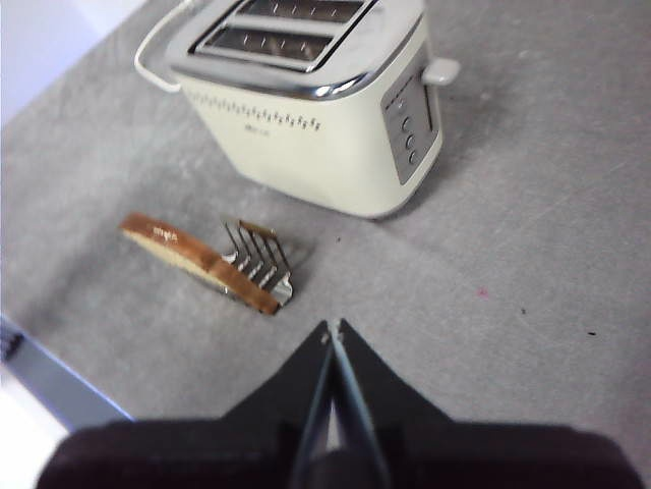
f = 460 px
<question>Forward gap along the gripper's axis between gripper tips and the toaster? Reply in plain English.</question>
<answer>272 mm from the fingertips.</answer>
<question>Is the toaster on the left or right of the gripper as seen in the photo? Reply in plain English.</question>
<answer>Confirmed: left.</answer>
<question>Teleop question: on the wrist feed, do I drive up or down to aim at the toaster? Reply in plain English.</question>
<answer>Shift up, then it points at the toaster.</answer>
